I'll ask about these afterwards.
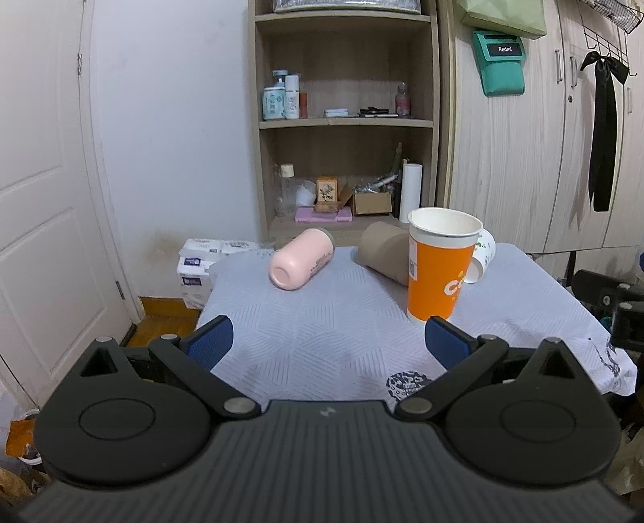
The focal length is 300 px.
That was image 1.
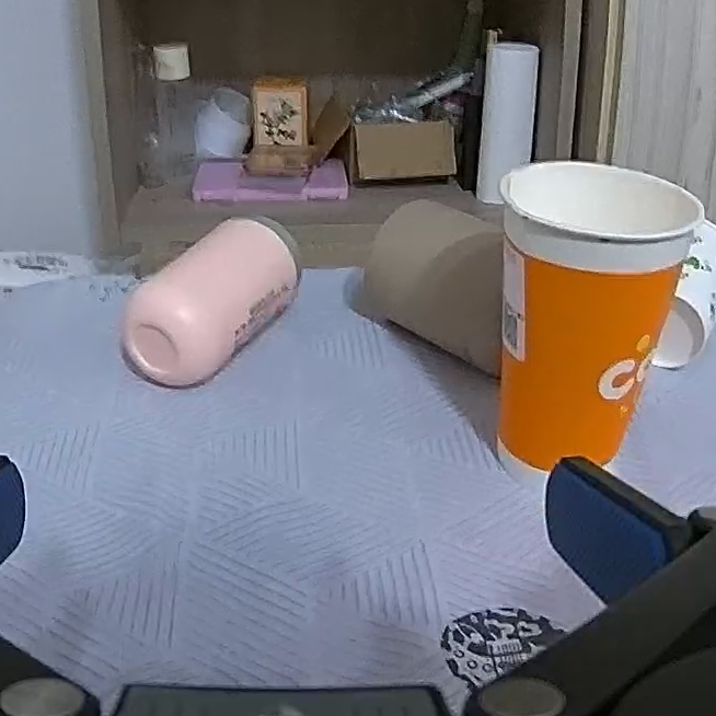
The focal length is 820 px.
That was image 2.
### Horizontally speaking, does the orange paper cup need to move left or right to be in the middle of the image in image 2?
Left

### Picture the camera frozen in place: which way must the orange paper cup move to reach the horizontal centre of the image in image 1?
Left

